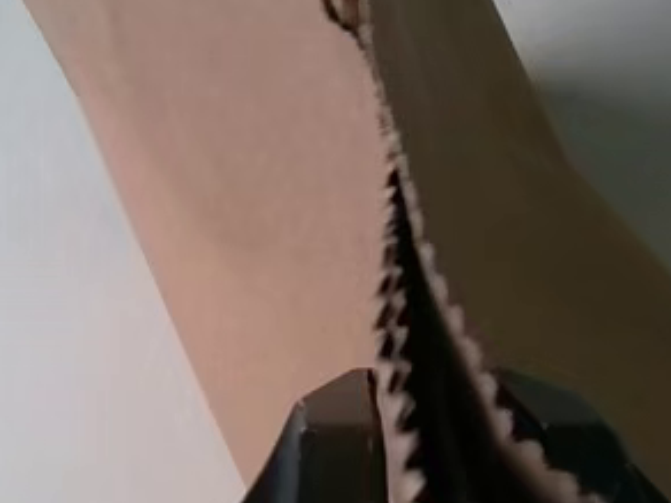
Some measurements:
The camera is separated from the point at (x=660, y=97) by 23.5 centimetres.
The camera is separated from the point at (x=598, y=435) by 7.1 centimetres.
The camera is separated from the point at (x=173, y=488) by 20.3 centimetres.
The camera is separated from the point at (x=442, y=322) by 7.4 centimetres.
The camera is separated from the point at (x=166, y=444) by 21.1 centimetres.
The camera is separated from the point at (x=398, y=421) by 6.9 centimetres.
